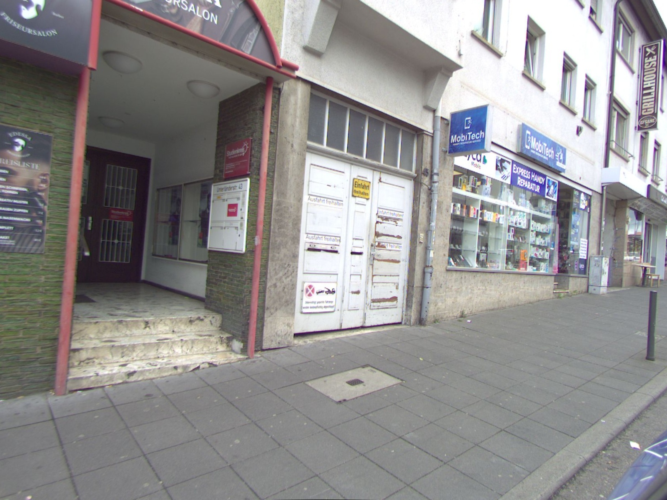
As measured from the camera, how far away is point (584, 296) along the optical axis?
428 inches

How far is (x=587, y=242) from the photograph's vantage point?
469 inches

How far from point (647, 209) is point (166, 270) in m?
17.6

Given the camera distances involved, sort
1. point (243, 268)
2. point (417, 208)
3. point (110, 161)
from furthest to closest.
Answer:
point (110, 161) > point (417, 208) > point (243, 268)

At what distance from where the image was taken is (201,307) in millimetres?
5361

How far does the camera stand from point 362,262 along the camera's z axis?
604cm

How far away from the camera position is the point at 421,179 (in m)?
6.61

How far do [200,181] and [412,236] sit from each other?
3.48m

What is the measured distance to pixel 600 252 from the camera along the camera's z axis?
12.7 meters

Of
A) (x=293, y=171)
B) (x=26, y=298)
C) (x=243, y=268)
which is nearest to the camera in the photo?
(x=26, y=298)

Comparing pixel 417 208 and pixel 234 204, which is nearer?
pixel 234 204

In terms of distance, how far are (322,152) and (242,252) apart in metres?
1.71

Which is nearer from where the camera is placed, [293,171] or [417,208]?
[293,171]

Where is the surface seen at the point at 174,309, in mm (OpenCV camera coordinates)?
(-1952, 698, 5026)

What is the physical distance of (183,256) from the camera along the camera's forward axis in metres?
6.66

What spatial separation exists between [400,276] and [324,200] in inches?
76.0

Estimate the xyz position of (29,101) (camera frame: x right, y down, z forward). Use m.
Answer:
(-2.42, -1.14, 3.23)

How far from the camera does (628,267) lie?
14575 millimetres

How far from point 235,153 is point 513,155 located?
20.7 feet

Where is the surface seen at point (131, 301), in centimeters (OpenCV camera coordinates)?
(-269, 65, 546)

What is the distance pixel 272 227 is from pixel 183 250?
256cm

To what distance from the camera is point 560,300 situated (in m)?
10.0
